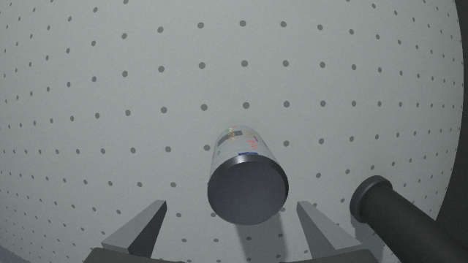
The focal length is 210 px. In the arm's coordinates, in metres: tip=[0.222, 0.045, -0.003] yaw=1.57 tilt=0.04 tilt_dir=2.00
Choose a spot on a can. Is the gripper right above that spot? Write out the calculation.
Can: pixel (245, 178)
Where the gripper would land: (230, 182)
Offset right in the image: about 0.011 m
Offset up in the image: about 0.003 m
Image right, in the arm's axes = (cos(yaw), sin(yaw)) = (cos(1.57), sin(1.57)) = (0.001, 1.000)
Image up, in the arm's axes = (-sin(yaw), cos(yaw)) = (-1.000, 0.001)
Move = offset right * image right + offset up * image up = 0.011 * (0.001, 1.000) + 0.003 * (-1.000, 0.001) = (-0.003, 0.011) m
New position = tip + move = (0.222, 0.045) + (-0.003, 0.011) = (0.219, 0.056) m
Distance to move = sqrt((-0.003)^2 + 0.011^2) = 0.011 m
Lined up (within 0.02 m)? 0.011 < 0.02, so yes
